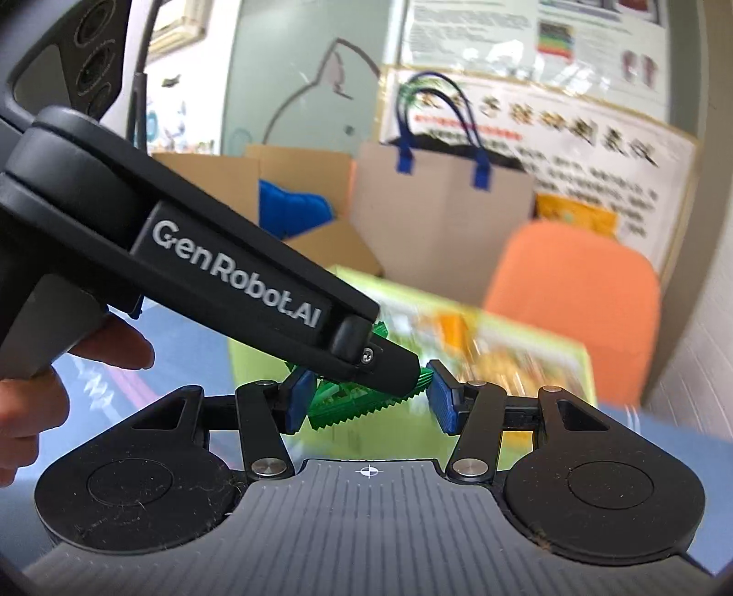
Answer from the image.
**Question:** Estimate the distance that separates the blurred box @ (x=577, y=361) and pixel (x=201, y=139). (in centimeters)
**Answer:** 183.0

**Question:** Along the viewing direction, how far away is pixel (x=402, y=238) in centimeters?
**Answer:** 79.6

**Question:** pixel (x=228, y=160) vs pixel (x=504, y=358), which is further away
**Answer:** pixel (x=228, y=160)

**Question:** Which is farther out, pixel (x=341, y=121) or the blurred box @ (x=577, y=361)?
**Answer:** pixel (x=341, y=121)

